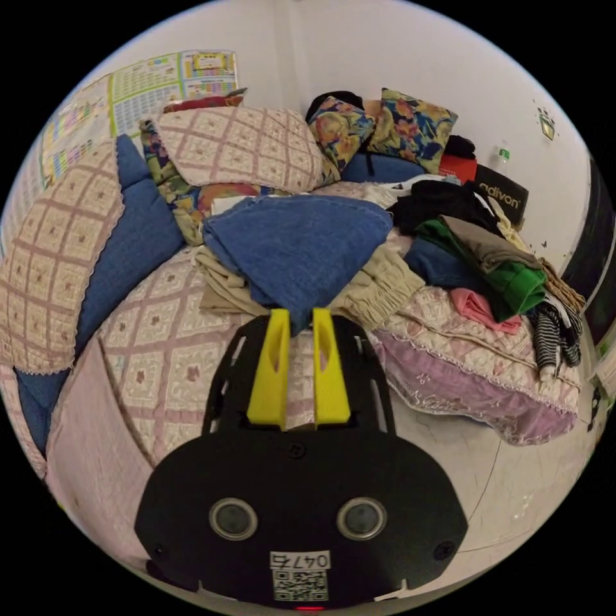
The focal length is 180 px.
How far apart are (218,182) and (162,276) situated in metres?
0.542

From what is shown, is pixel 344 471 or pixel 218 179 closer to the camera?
pixel 344 471

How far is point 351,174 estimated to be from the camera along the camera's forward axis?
136.4cm

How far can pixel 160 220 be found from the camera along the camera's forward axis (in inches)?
23.88

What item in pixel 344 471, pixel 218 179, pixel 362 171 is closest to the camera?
pixel 344 471

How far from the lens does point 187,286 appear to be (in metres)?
0.565

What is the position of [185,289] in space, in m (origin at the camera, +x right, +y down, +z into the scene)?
(-0.456, -0.076, 0.557)

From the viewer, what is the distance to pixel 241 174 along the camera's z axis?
0.768 m

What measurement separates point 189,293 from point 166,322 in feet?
0.425

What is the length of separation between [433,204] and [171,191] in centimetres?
125.7

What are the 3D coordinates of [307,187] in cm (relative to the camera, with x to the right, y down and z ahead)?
(-2.3, -84.7, 107.4)

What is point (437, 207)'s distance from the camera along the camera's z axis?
58.5cm

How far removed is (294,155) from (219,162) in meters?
0.505

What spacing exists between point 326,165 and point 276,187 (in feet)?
1.804

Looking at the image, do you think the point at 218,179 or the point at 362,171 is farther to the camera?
the point at 362,171

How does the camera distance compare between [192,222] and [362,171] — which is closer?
[192,222]

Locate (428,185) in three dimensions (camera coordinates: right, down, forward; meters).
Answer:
(0.567, -0.603, 0.632)

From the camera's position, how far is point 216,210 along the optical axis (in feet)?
2.340

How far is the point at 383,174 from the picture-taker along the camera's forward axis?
4.123 ft

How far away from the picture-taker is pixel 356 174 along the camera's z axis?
53.47 inches

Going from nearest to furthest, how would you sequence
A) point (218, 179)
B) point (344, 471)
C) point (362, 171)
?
1. point (344, 471)
2. point (218, 179)
3. point (362, 171)

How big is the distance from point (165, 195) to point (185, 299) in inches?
25.46

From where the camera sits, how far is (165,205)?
0.639 metres
